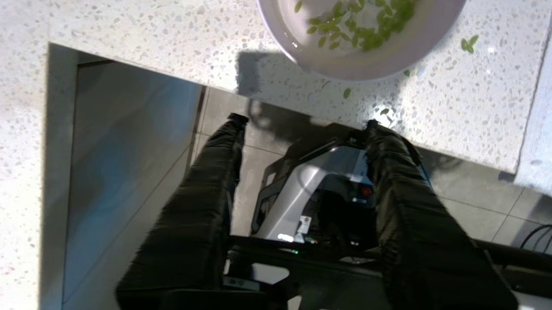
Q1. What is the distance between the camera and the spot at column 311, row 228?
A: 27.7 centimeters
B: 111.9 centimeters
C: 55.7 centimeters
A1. B

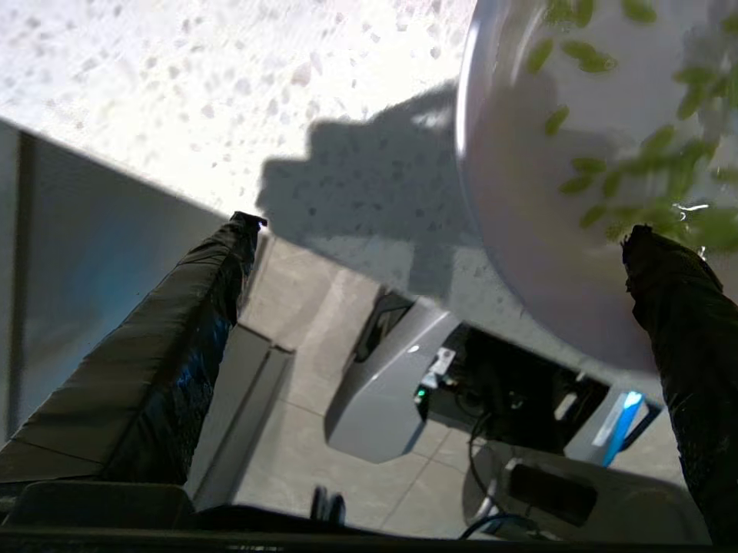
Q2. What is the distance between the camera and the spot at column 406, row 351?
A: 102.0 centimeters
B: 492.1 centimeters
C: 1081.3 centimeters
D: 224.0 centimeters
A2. A

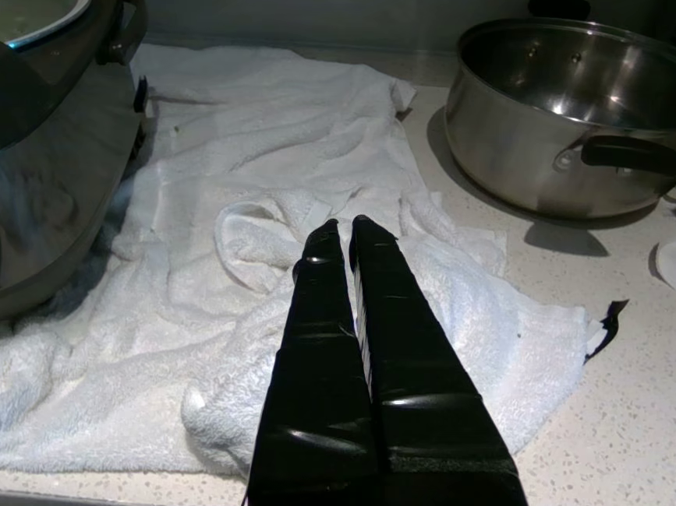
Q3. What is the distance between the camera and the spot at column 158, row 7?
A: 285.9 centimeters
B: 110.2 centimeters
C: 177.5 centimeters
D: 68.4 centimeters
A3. D

